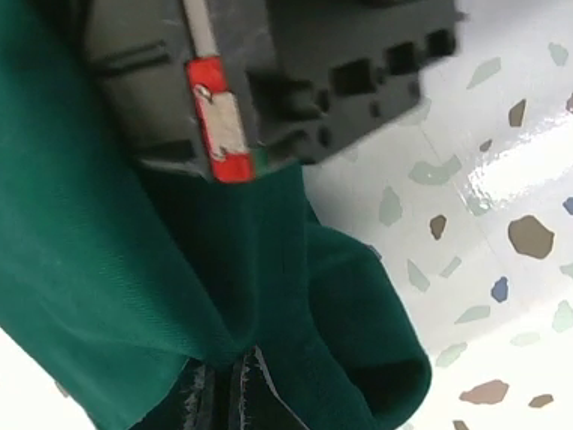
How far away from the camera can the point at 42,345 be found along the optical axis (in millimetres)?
176

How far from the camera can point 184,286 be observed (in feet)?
0.423

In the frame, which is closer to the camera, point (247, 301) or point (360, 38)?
point (360, 38)

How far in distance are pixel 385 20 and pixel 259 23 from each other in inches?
1.41

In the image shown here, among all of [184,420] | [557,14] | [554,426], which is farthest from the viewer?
[554,426]

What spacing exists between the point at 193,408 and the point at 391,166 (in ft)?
0.503

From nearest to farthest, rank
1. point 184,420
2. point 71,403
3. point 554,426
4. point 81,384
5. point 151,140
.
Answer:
point 184,420 → point 151,140 → point 81,384 → point 554,426 → point 71,403

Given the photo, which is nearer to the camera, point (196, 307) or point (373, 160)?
point (196, 307)

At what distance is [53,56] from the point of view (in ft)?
0.402

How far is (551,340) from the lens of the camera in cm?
23.9

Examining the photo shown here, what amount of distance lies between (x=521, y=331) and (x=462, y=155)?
0.078 m

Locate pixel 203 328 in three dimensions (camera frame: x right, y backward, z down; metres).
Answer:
(-0.018, -0.127, 0.025)

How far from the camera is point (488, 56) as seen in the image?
0.689ft

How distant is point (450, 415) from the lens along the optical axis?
0.261m

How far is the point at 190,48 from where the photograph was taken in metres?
0.089

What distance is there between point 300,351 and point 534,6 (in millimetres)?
141

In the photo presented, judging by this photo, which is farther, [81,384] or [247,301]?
[81,384]

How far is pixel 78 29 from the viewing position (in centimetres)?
12.0

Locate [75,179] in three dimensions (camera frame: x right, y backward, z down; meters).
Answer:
(-0.045, -0.125, -0.007)

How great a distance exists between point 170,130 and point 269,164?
0.107 feet

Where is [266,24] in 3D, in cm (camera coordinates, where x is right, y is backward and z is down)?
(-0.3, -8.0, -2.5)

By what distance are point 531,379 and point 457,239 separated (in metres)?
0.071

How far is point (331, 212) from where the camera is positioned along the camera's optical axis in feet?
0.793
